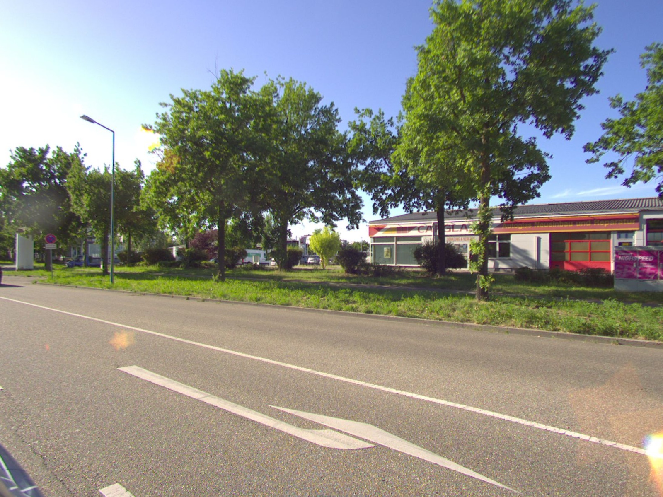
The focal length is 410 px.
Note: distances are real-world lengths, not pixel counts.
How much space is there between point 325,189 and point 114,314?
17.0 m

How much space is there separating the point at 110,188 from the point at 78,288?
26.1 ft

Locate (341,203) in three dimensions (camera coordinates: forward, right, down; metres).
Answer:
(28.34, 0.67, -2.96)

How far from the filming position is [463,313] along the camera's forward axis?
1057 centimetres

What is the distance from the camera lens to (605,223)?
2660 cm

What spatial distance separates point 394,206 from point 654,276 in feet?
35.8

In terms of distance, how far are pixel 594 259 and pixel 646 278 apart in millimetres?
13419

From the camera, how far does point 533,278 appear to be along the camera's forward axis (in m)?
19.2

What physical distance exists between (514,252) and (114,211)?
2771 centimetres

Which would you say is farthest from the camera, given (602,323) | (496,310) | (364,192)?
(364,192)

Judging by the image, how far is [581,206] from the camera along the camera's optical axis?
30.6 m

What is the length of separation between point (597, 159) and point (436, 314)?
1188 centimetres

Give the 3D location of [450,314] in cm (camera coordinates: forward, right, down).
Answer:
(1073, 306, 166)

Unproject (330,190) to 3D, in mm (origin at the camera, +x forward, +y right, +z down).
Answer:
(25291, -74, -3429)

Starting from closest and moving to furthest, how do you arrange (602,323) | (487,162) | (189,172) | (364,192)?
(602,323) < (487,162) < (189,172) < (364,192)

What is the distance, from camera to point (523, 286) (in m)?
18.0

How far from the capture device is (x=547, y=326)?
363 inches

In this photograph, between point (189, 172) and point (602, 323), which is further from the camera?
point (189, 172)

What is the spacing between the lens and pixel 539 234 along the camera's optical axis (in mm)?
28962

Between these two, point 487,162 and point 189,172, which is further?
point 189,172

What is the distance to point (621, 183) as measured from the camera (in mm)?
15808

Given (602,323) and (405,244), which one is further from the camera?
(405,244)

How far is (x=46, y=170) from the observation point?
3559 cm
